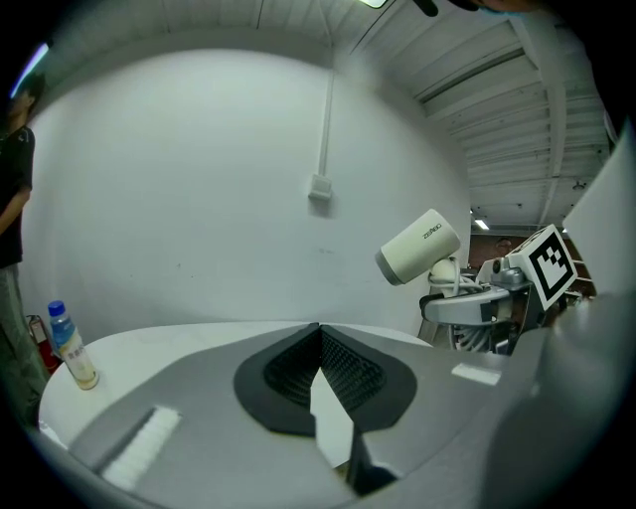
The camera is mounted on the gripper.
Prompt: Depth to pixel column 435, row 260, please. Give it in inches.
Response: It's about 6.9 inches away.

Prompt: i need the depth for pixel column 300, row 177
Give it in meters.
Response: Approximately 0.611 meters.

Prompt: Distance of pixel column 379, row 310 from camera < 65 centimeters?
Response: nope

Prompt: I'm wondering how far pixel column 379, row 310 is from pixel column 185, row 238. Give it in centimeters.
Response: Close to 105.5 centimeters.

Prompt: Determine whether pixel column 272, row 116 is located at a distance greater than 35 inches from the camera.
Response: nope

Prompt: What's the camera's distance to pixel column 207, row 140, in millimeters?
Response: That's 450 millimeters.

